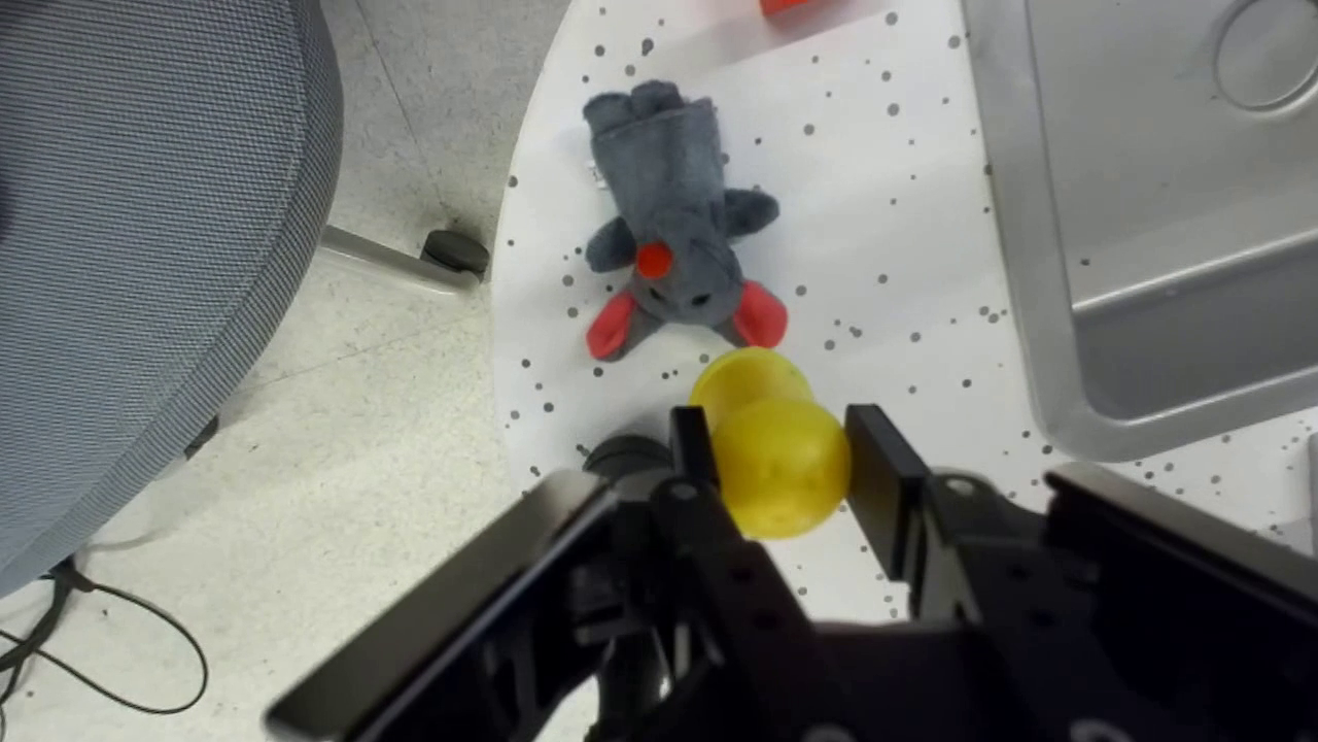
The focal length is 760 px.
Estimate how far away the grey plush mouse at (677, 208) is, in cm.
18.5
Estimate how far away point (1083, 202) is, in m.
0.271
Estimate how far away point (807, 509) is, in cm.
15.2
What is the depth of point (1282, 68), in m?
0.258
